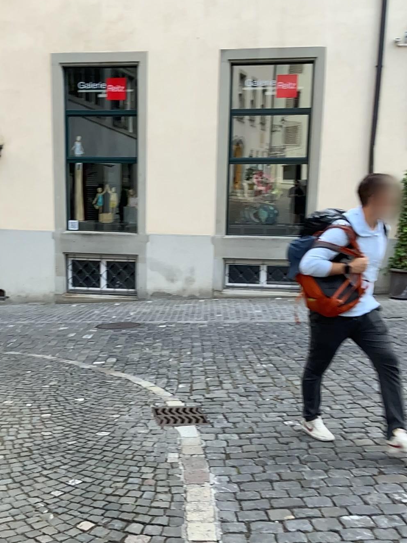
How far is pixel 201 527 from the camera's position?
3.06 metres

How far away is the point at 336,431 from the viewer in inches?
173

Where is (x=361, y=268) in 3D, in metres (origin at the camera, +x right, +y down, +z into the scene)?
(0.97, -0.02, 4.07)

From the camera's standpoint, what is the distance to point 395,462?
3859 mm

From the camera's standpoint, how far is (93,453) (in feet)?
13.3

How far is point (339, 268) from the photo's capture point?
3.97 meters

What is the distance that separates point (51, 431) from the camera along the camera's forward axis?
4430 mm

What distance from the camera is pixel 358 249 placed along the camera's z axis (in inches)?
158

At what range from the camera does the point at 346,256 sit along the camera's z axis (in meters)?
3.97

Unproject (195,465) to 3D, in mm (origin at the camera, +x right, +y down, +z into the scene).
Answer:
(-49, 1163, 3877)

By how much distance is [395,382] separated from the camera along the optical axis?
409 cm

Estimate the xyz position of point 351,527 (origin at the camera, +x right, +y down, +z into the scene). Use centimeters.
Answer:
(70, 120, 305)
